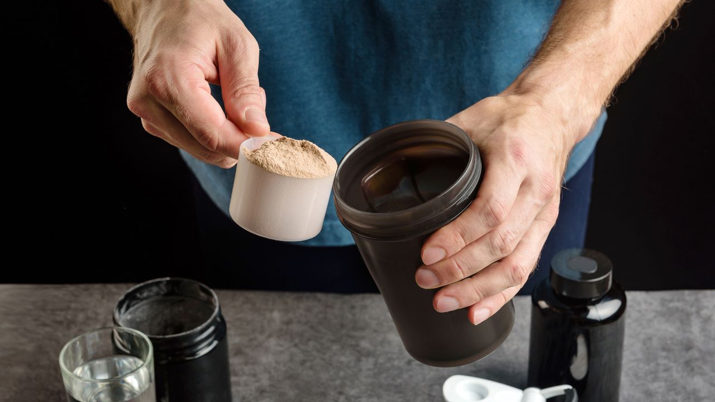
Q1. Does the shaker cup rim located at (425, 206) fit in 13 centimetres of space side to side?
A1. Yes.

